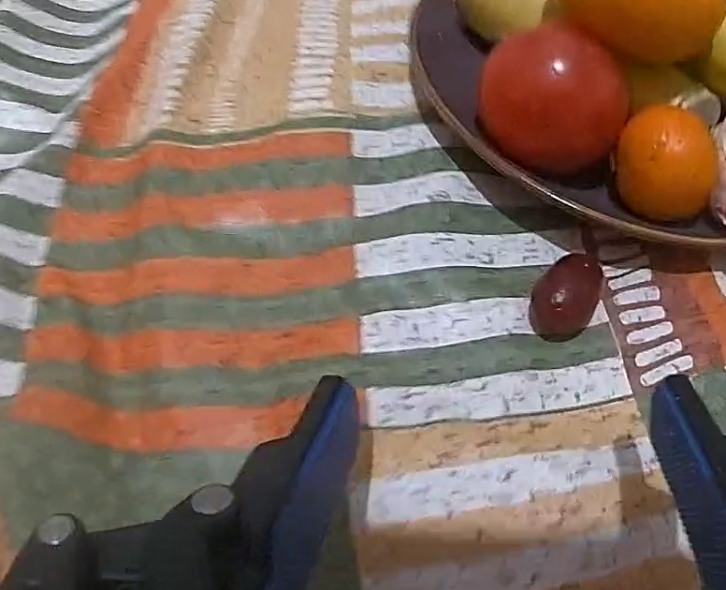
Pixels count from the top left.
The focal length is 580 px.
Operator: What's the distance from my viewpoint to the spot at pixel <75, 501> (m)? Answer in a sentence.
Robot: The spot at pixel <75, 501> lies at roughly 0.139 meters from the camera.
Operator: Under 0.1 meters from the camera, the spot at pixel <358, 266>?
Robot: no
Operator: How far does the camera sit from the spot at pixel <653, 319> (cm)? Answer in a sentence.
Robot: The camera is separated from the spot at pixel <653, 319> by 16.2 centimeters.
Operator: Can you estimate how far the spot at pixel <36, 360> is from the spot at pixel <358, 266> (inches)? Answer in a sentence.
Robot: As the crow flies, the spot at pixel <358, 266> to the spot at pixel <36, 360> is 4.4 inches.
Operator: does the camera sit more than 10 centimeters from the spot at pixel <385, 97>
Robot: yes
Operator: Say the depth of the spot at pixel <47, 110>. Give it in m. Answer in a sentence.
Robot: From the viewpoint of this photo, the spot at pixel <47, 110> is 0.223 meters away.
